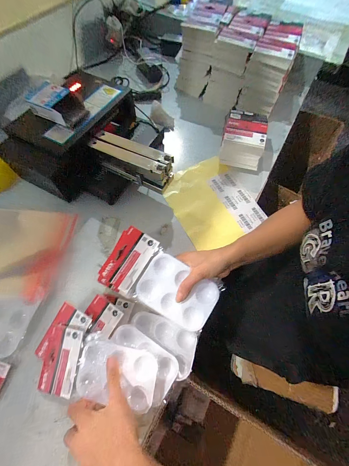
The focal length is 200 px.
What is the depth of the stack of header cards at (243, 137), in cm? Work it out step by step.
Edges: (250, 113), (239, 168)
True size ≈ 15.2 cm
Apparent size = √((250 − 239)² + (168 − 113)²) = 56 px
Depth = focal length × true size ÷ apparent size = 200 × 15.2 ÷ 56 = 54.3 cm
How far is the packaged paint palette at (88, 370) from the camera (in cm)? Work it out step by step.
Edges: (42, 357), (156, 380)
True size ≈ 18.7 cm
Apparent size = √((156 − 42)² + (380 − 357)²) = 116 px
Depth = focal length × true size ÷ apparent size = 200 × 18.7 ÷ 116 = 32.2 cm
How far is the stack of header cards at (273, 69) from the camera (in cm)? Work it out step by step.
Edges: (286, 23), (250, 112)
True size ≈ 29.5 cm
Apparent size = √((286 − 250)² + (112 − 23)²) = 96 px
Depth = focal length × true size ÷ apparent size = 200 × 29.5 ÷ 96 = 61.5 cm
